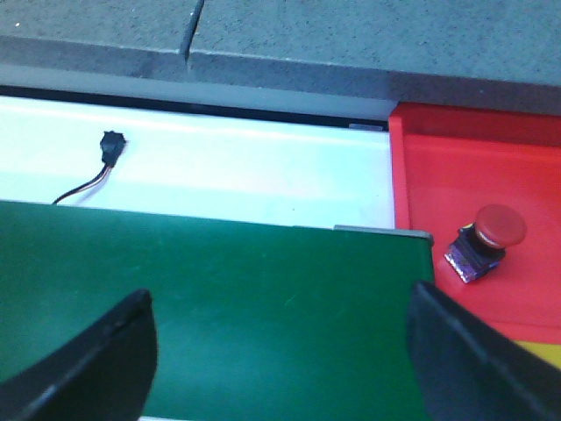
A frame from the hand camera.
> Estimate the left/right move needed to align the gripper with the red tray @ (455, 167). Round it.
18 cm right.
> Left or right: where is the red button @ (487, 238) relative to the jaws?
Right.
> Is the gripper going to be short of the red tray @ (455, 167) even after moving 60 cm in the direction it points?
No.
> 40 cm forward along the gripper axis — would that still leave it short of the green belt @ (229, 297)?
No.
> How far forward of the tool tip is the red button @ (487, 238), along the tool axis? Round it.
20 cm.
